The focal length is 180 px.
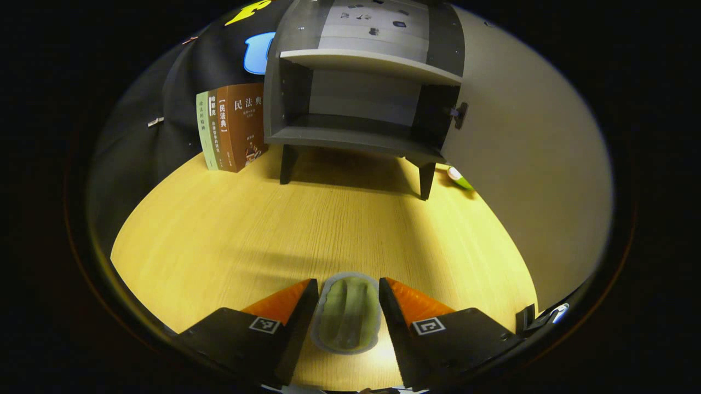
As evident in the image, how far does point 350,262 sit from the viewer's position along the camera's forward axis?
243 mm

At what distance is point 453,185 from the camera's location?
1.603ft

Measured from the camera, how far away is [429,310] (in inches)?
3.19

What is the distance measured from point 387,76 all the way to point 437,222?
18.98 inches

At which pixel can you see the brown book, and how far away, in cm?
(247, 128), 37.9 cm

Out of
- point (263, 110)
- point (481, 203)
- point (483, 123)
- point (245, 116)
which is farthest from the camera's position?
point (481, 203)

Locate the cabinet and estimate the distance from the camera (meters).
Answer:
[361,104], 0.475 meters

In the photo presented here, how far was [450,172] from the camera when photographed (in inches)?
18.93

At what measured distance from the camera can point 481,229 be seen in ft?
1.110

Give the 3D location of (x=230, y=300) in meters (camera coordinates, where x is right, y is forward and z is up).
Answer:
(-0.158, 0.155, -0.153)

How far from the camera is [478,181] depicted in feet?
0.658

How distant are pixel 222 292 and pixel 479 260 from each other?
1.471 ft

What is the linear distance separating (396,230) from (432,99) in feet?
1.251

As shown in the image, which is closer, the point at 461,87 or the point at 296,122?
the point at 461,87

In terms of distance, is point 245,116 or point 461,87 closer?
point 461,87

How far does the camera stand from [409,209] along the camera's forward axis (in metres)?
0.362

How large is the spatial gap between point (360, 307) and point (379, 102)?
0.580m

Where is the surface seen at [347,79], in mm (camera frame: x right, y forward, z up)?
(-4, 421, 419)

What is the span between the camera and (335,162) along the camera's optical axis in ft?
1.601
